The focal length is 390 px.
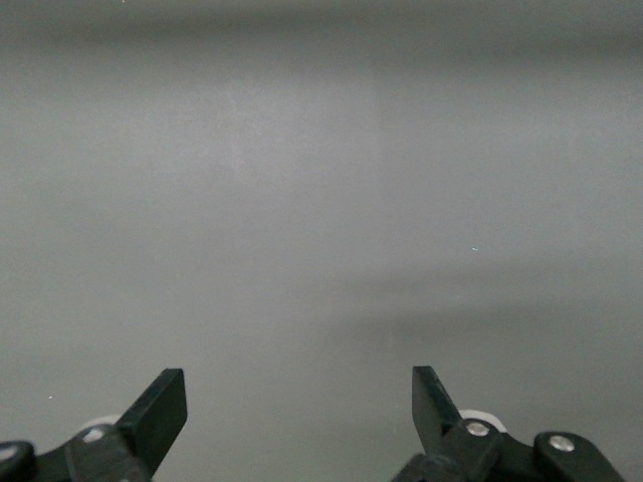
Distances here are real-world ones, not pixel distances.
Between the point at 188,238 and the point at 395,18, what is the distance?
1.451 feet

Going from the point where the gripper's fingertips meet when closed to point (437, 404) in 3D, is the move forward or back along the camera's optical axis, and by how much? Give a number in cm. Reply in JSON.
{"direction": "back", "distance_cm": 4.5}

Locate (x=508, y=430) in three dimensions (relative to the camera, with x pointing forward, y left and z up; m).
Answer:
(0.642, -0.306, -0.308)

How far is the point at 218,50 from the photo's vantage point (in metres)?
0.557

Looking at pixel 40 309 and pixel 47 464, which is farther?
pixel 40 309

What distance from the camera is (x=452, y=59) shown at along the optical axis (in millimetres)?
556

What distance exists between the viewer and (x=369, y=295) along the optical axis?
60.9 cm

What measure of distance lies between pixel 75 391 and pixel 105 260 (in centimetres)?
23.1

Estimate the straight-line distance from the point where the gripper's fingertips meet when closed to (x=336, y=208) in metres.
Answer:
0.442

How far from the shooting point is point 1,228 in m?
0.596

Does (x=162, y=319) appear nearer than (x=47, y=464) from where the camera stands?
No

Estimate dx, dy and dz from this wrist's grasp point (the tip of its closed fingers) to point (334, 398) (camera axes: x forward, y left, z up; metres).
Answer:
(0.471, -0.026, -0.188)

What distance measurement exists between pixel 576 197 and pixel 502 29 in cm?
26.9

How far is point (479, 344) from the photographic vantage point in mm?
620

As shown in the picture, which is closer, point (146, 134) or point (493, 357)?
point (146, 134)

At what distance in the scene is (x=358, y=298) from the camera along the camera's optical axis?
61.0 cm

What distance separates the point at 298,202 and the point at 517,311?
384mm

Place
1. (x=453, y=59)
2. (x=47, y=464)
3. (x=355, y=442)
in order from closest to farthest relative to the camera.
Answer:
(x=47, y=464) → (x=453, y=59) → (x=355, y=442)

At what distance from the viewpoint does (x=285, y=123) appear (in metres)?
0.571

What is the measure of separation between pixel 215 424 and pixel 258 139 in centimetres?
46.8

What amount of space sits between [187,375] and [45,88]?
0.483 meters

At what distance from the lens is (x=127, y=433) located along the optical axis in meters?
0.114

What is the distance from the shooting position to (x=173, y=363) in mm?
628

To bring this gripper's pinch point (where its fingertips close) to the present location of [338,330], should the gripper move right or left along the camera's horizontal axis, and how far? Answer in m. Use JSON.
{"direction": "right", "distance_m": 0.032}

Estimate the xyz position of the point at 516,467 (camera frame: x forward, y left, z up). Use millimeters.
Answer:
(98, -49, -57)

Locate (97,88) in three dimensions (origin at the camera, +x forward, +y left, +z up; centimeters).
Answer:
(56.5, 33.2, 22.9)

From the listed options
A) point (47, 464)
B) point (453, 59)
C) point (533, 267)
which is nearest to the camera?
point (47, 464)
